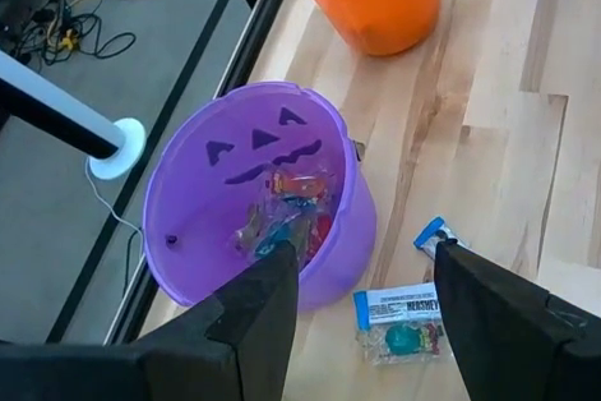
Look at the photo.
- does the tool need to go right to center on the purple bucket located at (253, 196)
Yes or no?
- no
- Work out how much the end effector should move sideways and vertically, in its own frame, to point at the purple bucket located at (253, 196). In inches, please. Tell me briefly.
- It's 3.6 inches to the left and 3.9 inches down.
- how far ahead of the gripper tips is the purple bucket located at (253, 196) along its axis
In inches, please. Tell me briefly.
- 11.8 inches in the pointing direction.
